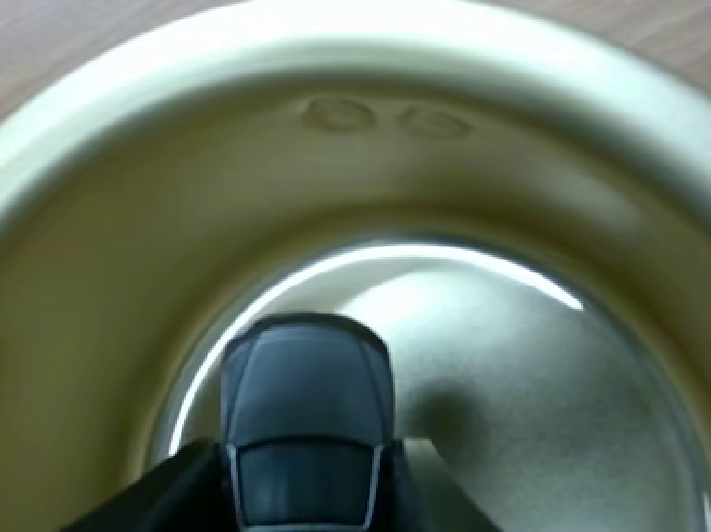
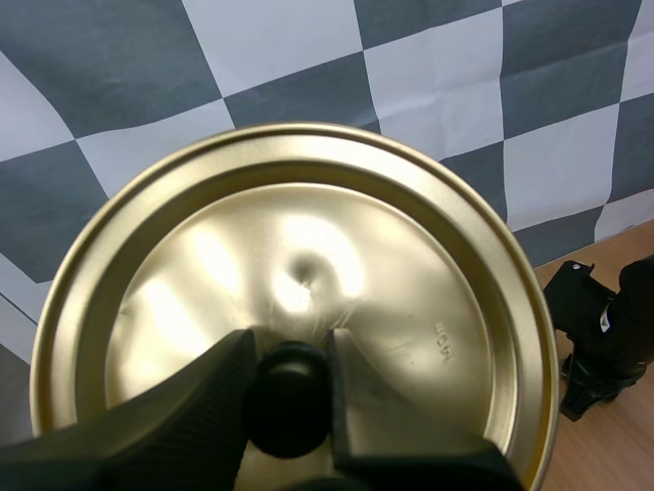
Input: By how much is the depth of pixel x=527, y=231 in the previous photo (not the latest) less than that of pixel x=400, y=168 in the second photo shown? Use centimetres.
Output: 2.4 cm.
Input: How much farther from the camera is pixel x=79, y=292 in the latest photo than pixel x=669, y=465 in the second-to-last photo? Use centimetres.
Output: 2.1 cm.
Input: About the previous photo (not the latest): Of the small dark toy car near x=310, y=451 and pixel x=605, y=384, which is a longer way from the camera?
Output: Pixel x=605, y=384.
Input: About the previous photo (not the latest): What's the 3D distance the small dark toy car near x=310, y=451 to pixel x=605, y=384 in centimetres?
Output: About 5.8 cm.
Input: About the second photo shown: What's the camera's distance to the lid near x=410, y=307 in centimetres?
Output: About 15.4 cm.
